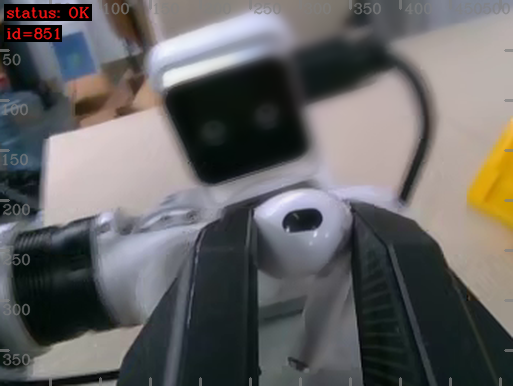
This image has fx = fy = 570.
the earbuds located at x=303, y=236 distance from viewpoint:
10 centimetres
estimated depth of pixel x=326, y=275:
10 centimetres
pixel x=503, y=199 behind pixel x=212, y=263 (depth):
29 centimetres
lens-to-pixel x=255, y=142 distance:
18 centimetres
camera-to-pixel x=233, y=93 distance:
17 centimetres
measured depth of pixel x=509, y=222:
35 centimetres
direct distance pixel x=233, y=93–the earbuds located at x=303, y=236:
9 centimetres
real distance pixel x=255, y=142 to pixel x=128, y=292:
11 centimetres
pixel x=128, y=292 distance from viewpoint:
26 centimetres
